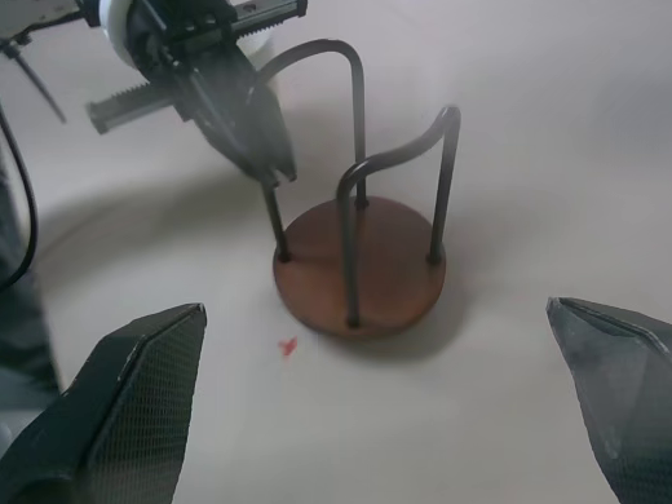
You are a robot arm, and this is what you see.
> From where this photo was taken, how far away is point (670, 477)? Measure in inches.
Point (670, 477) sits about 2.6 in away.
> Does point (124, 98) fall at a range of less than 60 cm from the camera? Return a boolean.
true
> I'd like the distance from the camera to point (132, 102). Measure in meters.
Looks like 0.259 m.
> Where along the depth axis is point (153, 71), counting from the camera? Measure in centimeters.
25.2 cm, roughly.
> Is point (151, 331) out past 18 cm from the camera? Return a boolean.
false
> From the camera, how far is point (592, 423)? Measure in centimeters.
Maybe 8.5 cm.
